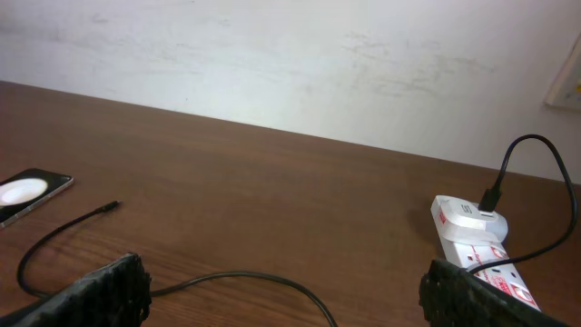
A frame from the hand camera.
less depth (point x=65, y=40 vs point x=267, y=220):
point x=267, y=220
range to point x=38, y=245:
0.303 m
point x=135, y=263 z distance from camera:
0.089 m
nearer to lens (point x=429, y=79 / point x=538, y=296):
point x=538, y=296
camera range to point x=379, y=44:
0.532 m
